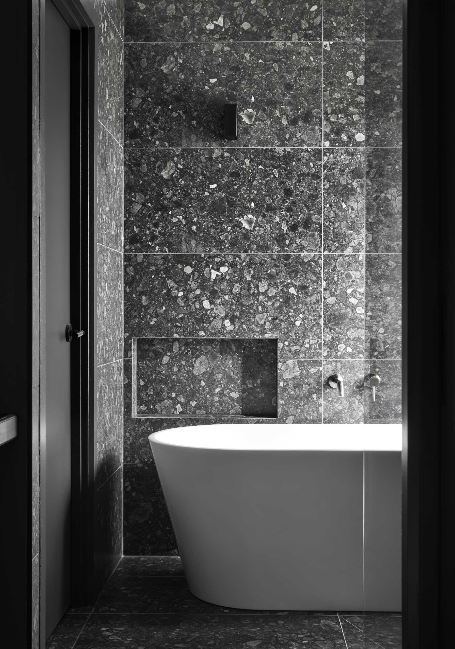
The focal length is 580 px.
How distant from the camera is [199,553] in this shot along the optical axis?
2.46 metres

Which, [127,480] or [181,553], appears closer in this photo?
[181,553]

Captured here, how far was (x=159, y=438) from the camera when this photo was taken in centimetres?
273

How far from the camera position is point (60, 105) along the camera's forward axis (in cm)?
236

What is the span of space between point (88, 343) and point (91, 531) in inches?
32.1

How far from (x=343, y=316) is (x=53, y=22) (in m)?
1.94

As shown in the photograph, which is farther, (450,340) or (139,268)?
(139,268)

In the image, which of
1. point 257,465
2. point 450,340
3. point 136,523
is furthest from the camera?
point 136,523

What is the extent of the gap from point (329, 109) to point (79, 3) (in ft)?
4.63

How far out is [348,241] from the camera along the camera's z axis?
10.3 ft

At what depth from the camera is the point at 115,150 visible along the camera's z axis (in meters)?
2.98

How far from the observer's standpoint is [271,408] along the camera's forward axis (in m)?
3.23

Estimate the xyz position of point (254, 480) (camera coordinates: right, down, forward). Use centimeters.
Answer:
(11, 63, 233)

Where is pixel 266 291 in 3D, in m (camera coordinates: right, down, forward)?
(0.21, -0.18, 3.16)

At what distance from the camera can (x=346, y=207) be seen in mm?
3150

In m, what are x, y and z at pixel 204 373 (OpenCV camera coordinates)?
(-0.13, 0.27, 3.22)

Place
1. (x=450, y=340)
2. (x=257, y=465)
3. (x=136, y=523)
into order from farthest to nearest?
(x=136, y=523)
(x=257, y=465)
(x=450, y=340)

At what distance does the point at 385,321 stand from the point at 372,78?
0.64 m

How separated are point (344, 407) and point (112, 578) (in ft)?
4.81

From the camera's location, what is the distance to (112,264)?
292cm

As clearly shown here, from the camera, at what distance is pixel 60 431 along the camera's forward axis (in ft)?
7.74

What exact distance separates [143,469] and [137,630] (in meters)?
0.94
